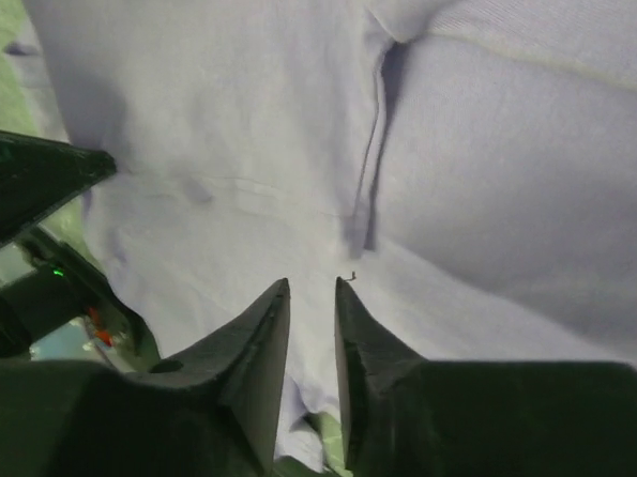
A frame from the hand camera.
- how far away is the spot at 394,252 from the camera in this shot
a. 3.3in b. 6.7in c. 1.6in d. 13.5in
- b.
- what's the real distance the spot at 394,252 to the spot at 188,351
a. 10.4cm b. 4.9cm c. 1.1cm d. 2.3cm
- a.
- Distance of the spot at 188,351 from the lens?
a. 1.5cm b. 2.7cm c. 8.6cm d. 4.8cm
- c.
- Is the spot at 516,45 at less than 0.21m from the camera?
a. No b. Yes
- b.
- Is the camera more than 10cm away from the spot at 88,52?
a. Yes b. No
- a.
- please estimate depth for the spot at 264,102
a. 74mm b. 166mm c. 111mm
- b.
